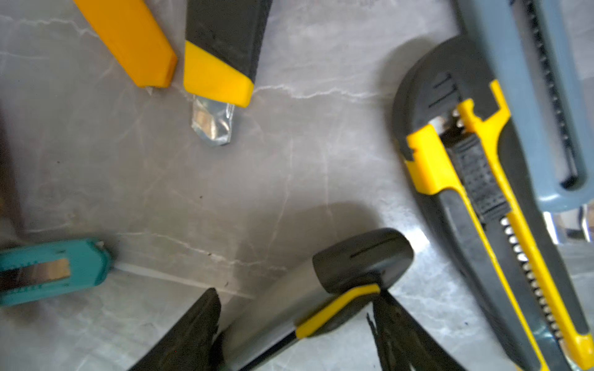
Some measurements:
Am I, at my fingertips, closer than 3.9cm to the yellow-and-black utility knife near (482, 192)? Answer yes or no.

No.

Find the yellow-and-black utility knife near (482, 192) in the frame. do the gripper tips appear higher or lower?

Lower.

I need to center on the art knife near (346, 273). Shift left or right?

Right.

